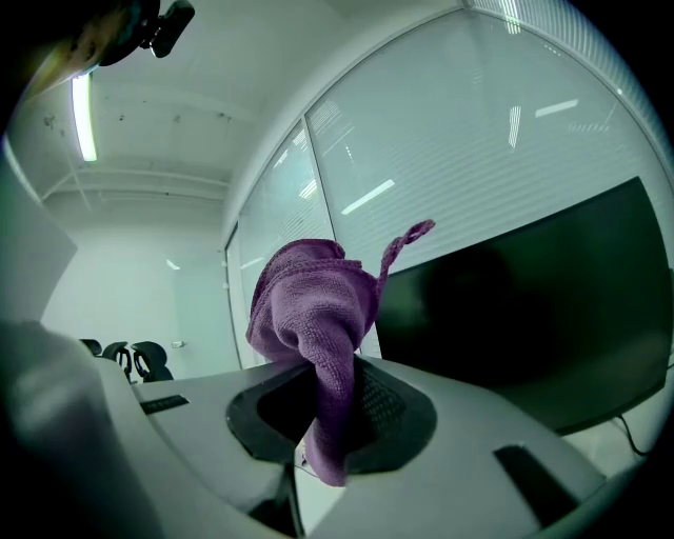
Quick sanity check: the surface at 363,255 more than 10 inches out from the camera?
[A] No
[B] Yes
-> [B]
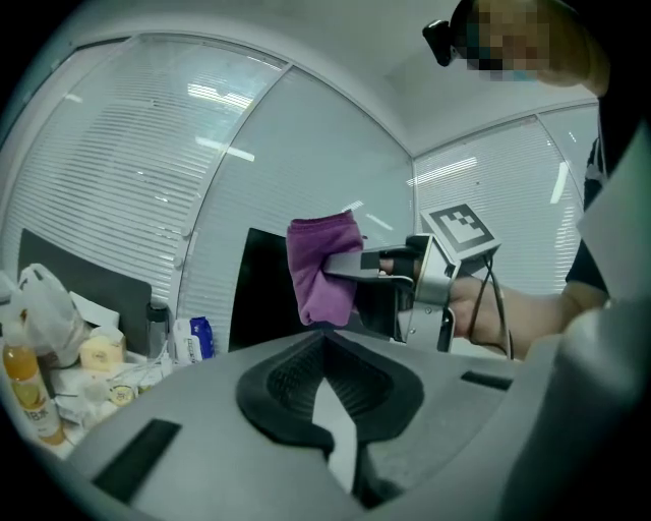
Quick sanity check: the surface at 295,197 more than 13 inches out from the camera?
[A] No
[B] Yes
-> [B]
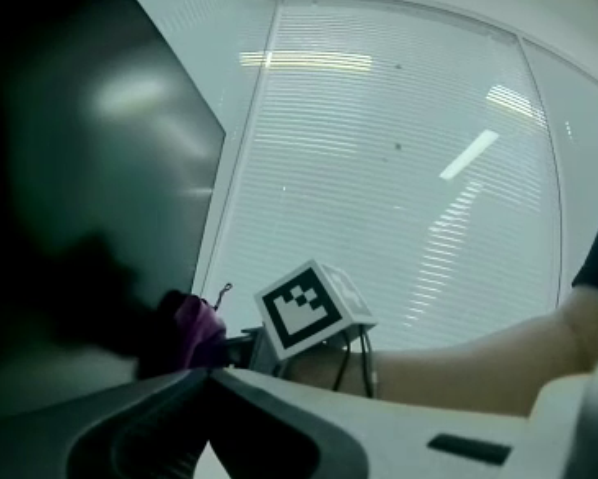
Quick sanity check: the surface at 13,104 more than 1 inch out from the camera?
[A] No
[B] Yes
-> [B]
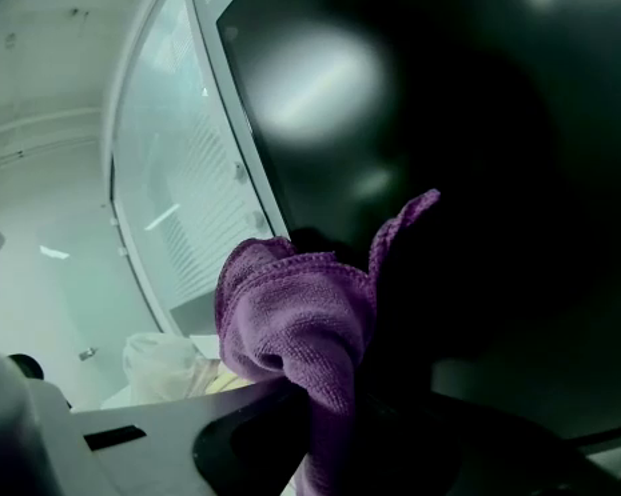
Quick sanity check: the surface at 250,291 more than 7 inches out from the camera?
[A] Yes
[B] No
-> [B]
